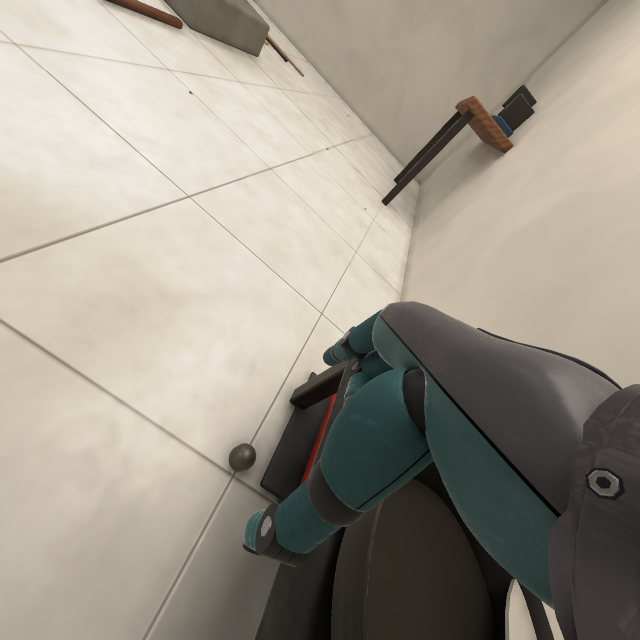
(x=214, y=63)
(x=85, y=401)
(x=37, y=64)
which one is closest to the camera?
(x=85, y=401)

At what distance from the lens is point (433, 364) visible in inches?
2.97

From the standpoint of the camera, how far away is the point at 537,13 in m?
2.239

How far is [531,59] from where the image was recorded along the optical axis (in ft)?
7.847

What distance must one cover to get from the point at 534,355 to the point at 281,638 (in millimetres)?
244

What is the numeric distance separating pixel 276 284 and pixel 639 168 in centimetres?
93.5

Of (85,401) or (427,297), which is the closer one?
(85,401)

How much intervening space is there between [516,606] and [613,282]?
0.554 meters

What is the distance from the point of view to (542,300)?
594 millimetres

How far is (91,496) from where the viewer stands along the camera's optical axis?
35.2cm

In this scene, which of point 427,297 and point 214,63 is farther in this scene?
point 214,63

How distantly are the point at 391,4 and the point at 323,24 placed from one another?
2.173ft

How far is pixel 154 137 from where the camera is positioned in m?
0.780

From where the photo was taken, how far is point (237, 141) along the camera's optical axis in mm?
1066

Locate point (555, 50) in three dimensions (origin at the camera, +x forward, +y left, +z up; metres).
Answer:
(2.321, -2.044, 2.339)

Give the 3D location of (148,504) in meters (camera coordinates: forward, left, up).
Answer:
(0.381, 0.244, -0.263)

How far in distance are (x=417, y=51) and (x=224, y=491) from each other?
3.752 m

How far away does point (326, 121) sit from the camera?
2.077m

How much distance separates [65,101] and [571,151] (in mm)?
1534

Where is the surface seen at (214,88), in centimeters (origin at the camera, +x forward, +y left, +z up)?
(118.1, 46.6, 102.3)

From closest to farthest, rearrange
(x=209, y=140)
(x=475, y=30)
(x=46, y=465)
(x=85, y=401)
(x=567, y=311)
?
(x=46, y=465), (x=85, y=401), (x=567, y=311), (x=209, y=140), (x=475, y=30)

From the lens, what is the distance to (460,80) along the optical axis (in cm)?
260.6

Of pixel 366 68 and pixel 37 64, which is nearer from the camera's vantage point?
pixel 37 64
